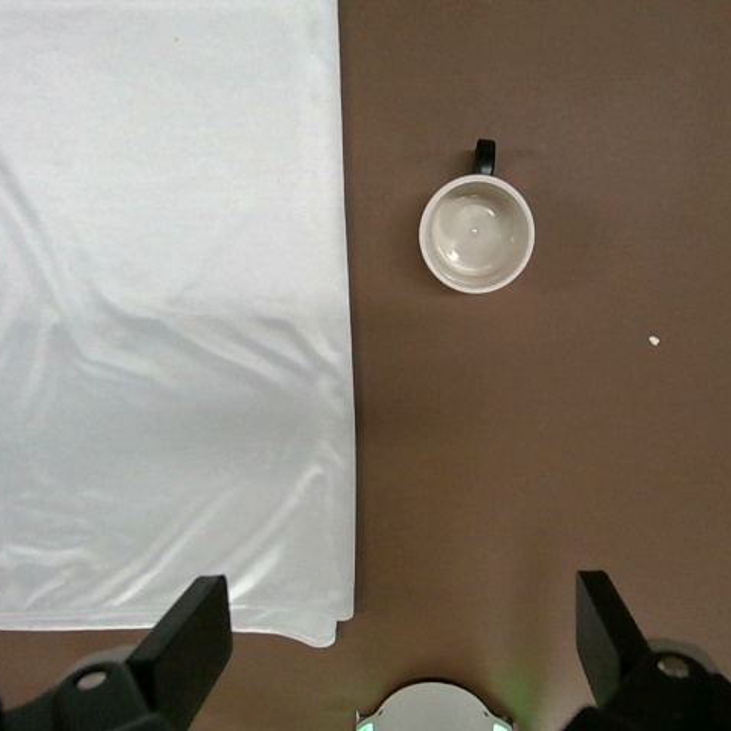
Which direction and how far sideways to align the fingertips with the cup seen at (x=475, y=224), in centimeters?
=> About 4.5 centimeters to the right.
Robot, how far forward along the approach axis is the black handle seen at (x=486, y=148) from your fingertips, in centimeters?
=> The black handle seen at (x=486, y=148): 38.0 centimeters.
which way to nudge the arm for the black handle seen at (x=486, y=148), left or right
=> The answer is right.
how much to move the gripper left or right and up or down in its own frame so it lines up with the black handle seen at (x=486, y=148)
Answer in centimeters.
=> Move the gripper 5.2 centimeters to the right and 21.0 centimeters up.
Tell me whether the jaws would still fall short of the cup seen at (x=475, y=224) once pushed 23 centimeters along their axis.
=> yes
